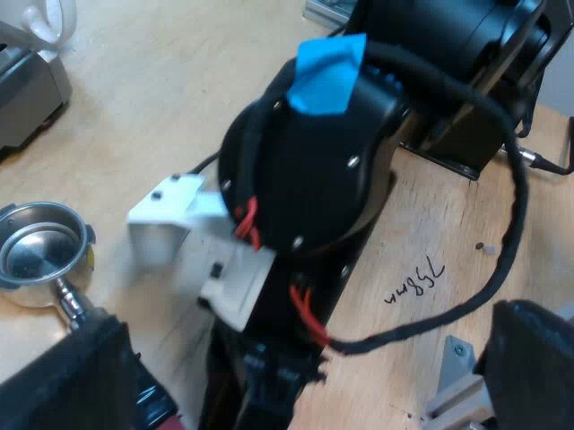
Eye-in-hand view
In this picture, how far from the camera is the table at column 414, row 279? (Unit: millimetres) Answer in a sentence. The depth of the table at column 414, row 279 is 433 mm.
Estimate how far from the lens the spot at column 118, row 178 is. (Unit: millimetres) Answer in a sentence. The spot at column 118, row 178 sits 417 mm from the camera.
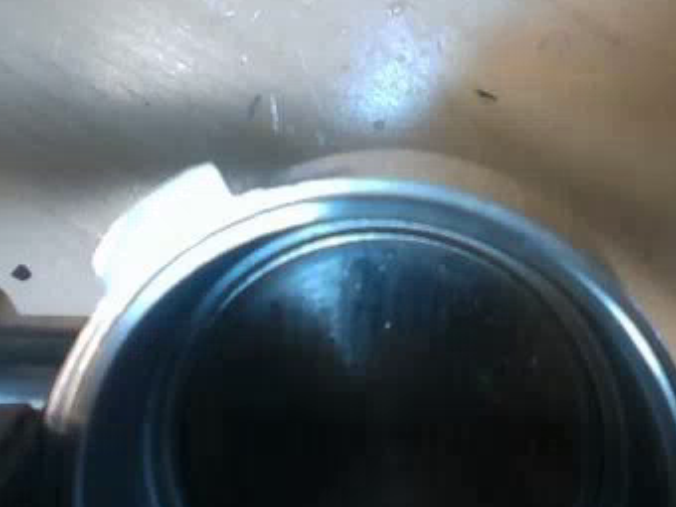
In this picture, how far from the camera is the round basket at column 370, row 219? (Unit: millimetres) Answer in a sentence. The depth of the round basket at column 370, row 219 is 109 mm.
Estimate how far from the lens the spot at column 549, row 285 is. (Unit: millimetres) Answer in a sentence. The spot at column 549, row 285 sits 110 mm from the camera.
